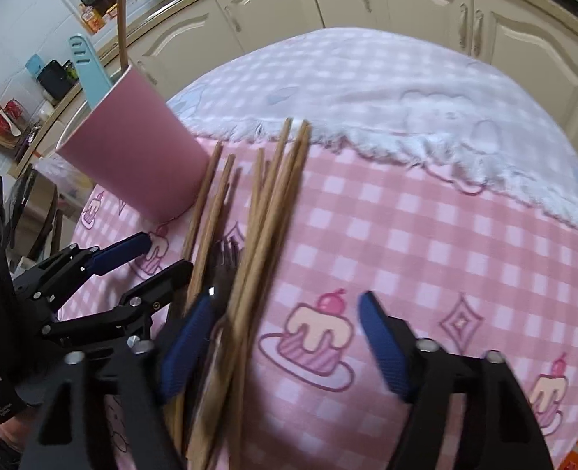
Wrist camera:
> Could you work out the distance between the spot at [159, 268] and the spot at [225, 61], in inches? Answer in a sentence.
As the crow flies, the spot at [159, 268] to the spot at [225, 61] is 44.1 inches.
> How far back from the lens is the spot at [225, 61], in inches? Answer in a sentence.
The picture puts the spot at [225, 61] at a depth of 36.4 inches.
> From where the camera is, is the spot at [310, 60] the more distant one compared to the spot at [159, 268]?
Yes.
> Is the spot at [235, 67] or is the spot at [446, 115] the farther one from the camera? Answer in a sentence.
Of the pair the spot at [235, 67] and the spot at [446, 115], the one farther out is the spot at [235, 67].
> What's the range from the camera to the spot at [425, 127], in inches? Answer in a sentence.
Along the camera's viewing axis, the spot at [425, 127] is 5.7 inches out.
> Based on this photo, what's the distance between the spot at [446, 115] and the spot at [310, 60], in inches? Answer in a sentence.
The distance from the spot at [446, 115] to the spot at [310, 60] is 6.2 inches.
> Estimate the distance between the camera and the spot at [476, 261]. Report lengths in inches. Answer in a sentence.
The distance from the camera to the spot at [476, 261] is 4.4 inches.
